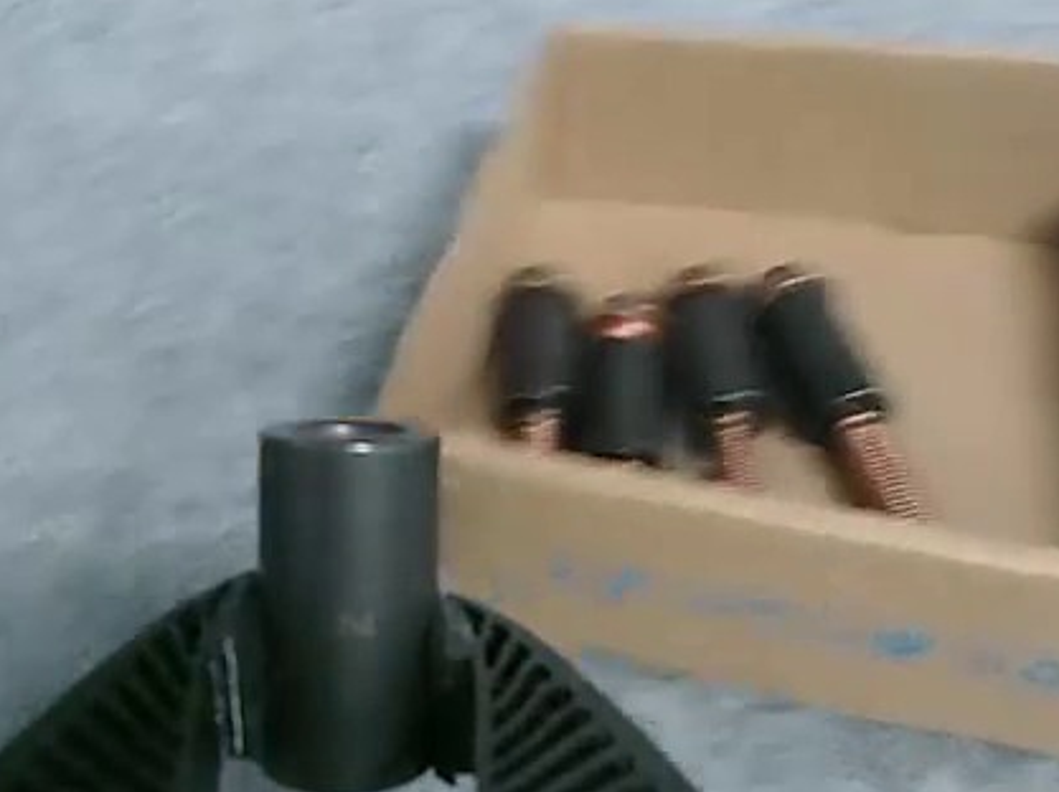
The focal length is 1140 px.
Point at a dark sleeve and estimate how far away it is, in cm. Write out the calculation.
Location: (346, 577)
Edge pixels: (264, 606), (441, 607)
Size in pixels = √((441 − 264)² + (607 − 606)²) = 177 px
Physical size ≈ 1.9 cm
Distance from the camera = focal length × physical size / size in pixels = 1140 × 1.9 / 177 = 12.2 cm
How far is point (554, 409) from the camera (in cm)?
24.5
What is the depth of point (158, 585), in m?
0.236
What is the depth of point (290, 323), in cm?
29.2
